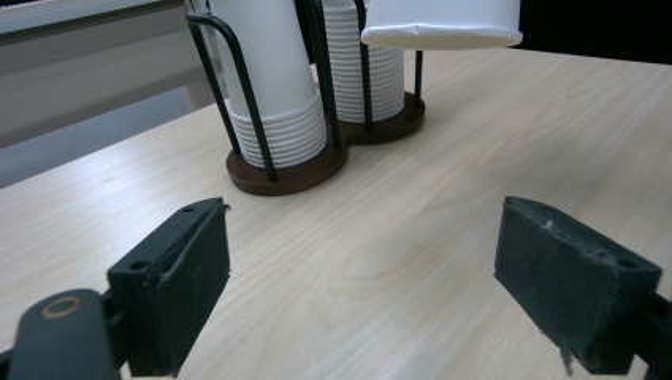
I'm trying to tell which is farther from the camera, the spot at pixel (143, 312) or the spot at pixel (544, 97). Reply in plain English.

The spot at pixel (544, 97) is the more distant one.

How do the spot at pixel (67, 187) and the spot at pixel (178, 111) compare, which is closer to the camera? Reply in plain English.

The spot at pixel (67, 187) sits closer.

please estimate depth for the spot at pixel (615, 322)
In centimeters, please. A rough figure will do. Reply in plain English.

About 6 centimetres.

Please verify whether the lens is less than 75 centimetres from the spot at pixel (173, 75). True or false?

False

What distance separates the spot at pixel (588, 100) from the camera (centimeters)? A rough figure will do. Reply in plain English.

That's 33 centimetres.

